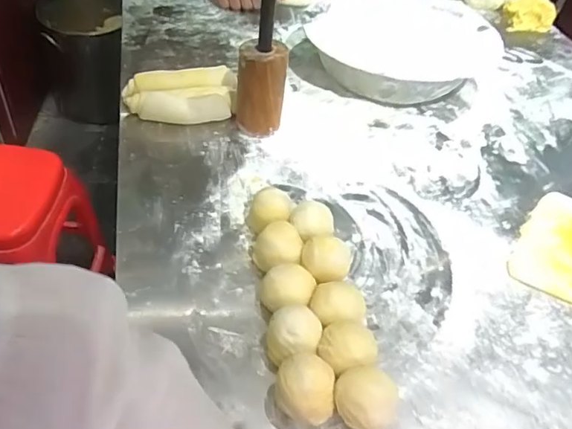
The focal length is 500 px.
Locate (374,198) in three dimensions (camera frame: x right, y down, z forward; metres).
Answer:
(0.105, -0.020, 0.638)

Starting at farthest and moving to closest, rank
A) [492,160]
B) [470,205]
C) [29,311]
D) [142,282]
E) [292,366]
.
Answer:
[492,160]
[470,205]
[142,282]
[292,366]
[29,311]

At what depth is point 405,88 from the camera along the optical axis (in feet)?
2.382

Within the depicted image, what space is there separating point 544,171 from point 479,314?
0.277 metres

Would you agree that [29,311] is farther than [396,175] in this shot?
No

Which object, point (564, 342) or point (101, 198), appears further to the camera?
point (101, 198)

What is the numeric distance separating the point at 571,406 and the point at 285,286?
264 millimetres

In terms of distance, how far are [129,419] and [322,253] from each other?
11.11 inches

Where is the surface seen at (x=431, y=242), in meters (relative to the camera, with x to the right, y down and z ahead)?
(0.160, 0.031, 0.598)

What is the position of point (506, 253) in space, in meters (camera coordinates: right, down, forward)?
(0.238, 0.043, 0.597)

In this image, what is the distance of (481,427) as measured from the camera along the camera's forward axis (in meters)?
0.455

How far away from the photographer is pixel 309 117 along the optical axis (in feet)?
2.446

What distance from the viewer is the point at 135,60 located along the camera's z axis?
0.807 metres

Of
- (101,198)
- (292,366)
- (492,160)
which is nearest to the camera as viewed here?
(292,366)

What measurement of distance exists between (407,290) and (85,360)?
0.377 m

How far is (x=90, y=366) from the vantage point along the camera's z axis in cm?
24.2

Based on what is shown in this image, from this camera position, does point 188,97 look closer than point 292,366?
No

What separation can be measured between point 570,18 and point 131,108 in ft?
6.088

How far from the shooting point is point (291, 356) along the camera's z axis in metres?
0.433

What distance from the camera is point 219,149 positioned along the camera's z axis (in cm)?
67.3

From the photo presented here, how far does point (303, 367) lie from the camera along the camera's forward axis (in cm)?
41.6

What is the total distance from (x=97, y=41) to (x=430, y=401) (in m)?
1.835

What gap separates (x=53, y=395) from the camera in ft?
0.761
